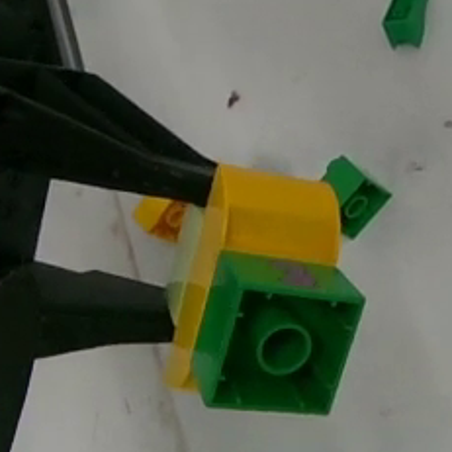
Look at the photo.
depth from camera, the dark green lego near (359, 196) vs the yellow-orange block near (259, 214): farther
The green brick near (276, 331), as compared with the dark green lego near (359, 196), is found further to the left in the image.
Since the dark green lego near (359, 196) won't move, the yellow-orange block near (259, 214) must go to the right in the image to meet it.
